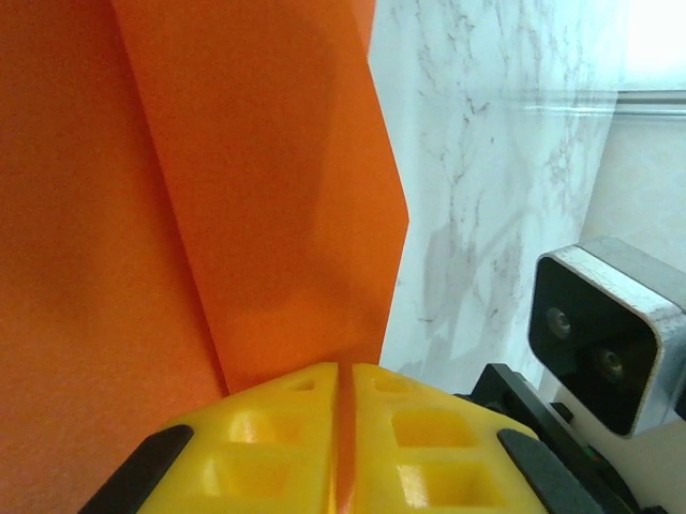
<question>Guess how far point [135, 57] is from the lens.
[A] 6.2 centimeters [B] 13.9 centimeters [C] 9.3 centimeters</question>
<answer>A</answer>
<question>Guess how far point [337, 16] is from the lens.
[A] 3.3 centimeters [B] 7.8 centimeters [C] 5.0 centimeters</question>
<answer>B</answer>
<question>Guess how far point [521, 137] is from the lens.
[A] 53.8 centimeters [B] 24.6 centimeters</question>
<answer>B</answer>
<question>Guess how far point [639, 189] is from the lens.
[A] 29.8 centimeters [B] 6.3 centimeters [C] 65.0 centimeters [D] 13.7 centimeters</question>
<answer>C</answer>
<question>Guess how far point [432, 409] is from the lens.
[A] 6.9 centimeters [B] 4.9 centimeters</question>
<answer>A</answer>
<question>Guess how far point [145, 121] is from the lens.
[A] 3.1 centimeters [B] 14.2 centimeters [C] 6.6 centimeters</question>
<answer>C</answer>
